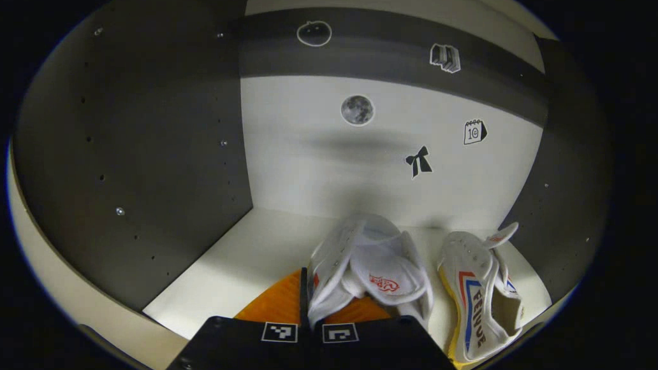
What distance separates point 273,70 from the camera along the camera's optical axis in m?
0.201

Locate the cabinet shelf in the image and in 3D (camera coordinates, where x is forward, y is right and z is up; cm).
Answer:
(243, 262), at (20.9, -10.0, -10.5)

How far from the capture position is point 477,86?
0.165m

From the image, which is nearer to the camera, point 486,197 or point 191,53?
point 191,53

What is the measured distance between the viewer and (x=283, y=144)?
0.846 feet

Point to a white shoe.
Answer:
(370, 269)

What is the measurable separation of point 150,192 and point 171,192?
0.027 meters

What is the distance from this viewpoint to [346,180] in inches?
10.90

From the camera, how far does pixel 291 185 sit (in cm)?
29.8

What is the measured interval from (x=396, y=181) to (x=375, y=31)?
21.6 cm

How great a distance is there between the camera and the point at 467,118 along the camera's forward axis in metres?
0.191

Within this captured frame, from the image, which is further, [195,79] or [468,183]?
[468,183]

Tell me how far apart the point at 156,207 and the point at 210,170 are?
0.291ft

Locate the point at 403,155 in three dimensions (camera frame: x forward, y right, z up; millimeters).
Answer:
(240, 93, 41)

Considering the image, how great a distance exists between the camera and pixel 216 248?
0.222m

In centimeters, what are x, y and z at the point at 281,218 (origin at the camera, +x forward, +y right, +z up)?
(31.7, -7.6, -6.2)

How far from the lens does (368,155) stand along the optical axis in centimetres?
24.8

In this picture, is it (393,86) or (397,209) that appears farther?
(397,209)

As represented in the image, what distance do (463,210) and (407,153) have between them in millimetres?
153
